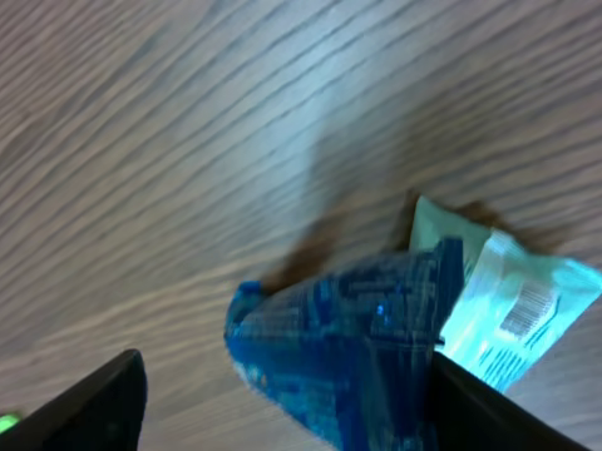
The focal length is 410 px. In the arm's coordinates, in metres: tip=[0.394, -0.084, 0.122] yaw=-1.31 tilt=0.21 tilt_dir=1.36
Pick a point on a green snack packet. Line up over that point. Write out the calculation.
Green snack packet: pixel (529, 292)
Spot straight below the gripper: (326, 210)
Offset right in the image ≈ 0.095 m
Offset up in the image ≈ -0.024 m
Image right, in the arm's axes = (cos(yaw), sin(yaw)) = (cos(-1.31), sin(-1.31)) = (0.258, -0.966)
Image up, in the arm's axes = (-sin(yaw), cos(yaw)) = (0.966, 0.258)
Move = offset right × image right + offset up × image up = 0.095 × (0.258, -0.966) + (-0.024) × (0.966, 0.258) = (0.001, -0.098) m
Target = tip + move = (0.394, -0.084) + (0.001, -0.098) = (0.395, -0.182) m
Distance to move = √(0.001² + (-0.098)²) = 0.098 m
Already lined up (within 0.02 m)? 0.098 ≥ 0.02, so no
